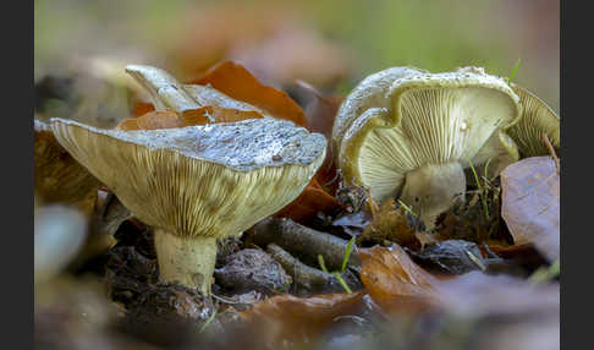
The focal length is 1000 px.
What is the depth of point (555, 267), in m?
0.252
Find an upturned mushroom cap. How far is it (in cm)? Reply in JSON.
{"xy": [198, 170], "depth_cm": 26.4}
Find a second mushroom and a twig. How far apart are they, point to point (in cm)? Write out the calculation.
Second mushroom: pixel (423, 134), depth ≈ 35.5 cm
Twig: pixel (303, 242), depth ≈ 32.8 cm
Offset in the image plane ≈ 5.6 cm
Depth offset = 35.5 - 32.8 = 2.7 cm
Straight-line distance = √(offset in the image plane² + depth offset²) = √(5.6² + 2.7²) = 6.2 cm
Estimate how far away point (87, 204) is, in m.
0.293
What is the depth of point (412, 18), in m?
0.309
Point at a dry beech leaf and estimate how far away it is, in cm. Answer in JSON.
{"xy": [301, 315], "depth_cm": 26.5}
